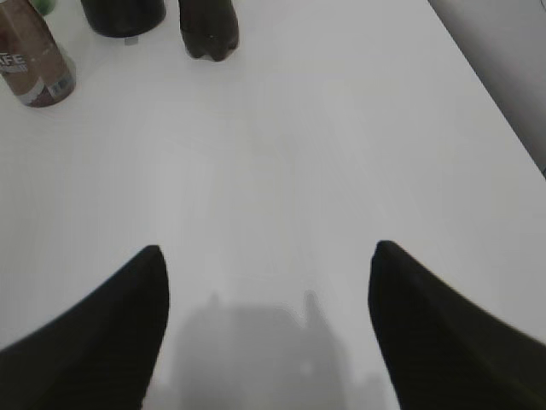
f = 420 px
Should the black mug be moved right in order to line up with the stationary gripper?
yes
To reach the coffee bottle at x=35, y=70, does the black mug need to go left or right, judging by the image?
left
If the goal is to close the gap to the black mug, should the gripper travel up or down in the image?
up
